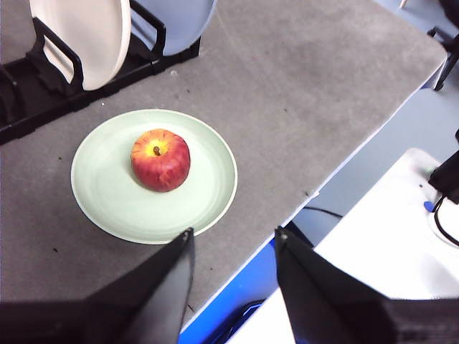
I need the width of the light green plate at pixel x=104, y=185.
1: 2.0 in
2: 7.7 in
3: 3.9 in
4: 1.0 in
2
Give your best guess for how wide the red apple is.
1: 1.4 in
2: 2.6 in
2
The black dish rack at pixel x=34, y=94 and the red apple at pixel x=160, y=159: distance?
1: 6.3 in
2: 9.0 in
2
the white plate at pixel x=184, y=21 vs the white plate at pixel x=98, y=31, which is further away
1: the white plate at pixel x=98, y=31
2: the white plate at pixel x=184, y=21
2
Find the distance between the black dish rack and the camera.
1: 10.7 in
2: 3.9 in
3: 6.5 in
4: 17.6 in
4
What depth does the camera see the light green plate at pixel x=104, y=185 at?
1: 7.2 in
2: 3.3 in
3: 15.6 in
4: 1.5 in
3
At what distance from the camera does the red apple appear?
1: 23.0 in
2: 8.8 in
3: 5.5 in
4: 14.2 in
4
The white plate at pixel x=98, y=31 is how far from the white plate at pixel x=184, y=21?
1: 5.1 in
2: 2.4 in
1
